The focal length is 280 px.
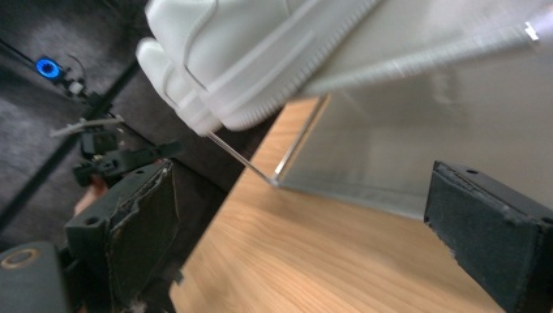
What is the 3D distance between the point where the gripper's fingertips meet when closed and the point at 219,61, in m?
0.113

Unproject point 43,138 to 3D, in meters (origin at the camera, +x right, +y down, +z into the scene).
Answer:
(-0.869, -0.065, 1.052)

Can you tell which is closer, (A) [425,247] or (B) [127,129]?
(A) [425,247]

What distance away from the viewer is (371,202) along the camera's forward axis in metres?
0.357

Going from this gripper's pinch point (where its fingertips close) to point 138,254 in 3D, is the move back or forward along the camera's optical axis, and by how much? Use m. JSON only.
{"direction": "back", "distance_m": 0.042}

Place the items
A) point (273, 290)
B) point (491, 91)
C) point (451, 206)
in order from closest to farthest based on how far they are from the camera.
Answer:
1. point (451, 206)
2. point (491, 91)
3. point (273, 290)

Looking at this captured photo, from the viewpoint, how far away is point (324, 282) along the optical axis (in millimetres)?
342

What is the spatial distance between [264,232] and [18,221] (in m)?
1.073

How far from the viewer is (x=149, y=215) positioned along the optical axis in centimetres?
7.5

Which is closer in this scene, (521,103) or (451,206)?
(451,206)

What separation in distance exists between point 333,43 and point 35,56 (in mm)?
1275

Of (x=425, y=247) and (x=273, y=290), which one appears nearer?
(x=425, y=247)

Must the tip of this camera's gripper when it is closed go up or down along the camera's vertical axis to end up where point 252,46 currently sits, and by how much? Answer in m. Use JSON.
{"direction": "up", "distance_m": 0.080}

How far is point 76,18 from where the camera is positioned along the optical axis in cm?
108.3

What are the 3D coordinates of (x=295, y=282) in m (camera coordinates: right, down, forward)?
(0.026, 0.168, 0.377)

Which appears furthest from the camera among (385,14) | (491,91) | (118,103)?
(118,103)

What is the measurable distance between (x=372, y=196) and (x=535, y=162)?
0.530 ft

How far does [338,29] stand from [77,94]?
1.199 meters

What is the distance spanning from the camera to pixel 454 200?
76 millimetres

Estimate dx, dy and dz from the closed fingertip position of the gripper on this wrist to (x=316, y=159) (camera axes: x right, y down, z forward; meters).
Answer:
(0.063, 0.000, 0.392)

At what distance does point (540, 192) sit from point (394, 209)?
5.04 inches

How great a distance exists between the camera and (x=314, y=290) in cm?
34.5

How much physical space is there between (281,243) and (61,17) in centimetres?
121.4

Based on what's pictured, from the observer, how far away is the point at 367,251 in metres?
0.323

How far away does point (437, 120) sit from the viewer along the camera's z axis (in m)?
0.353

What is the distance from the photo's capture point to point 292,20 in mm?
186

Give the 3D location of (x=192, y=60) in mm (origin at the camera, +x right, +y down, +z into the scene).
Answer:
(-56, -64, 191)
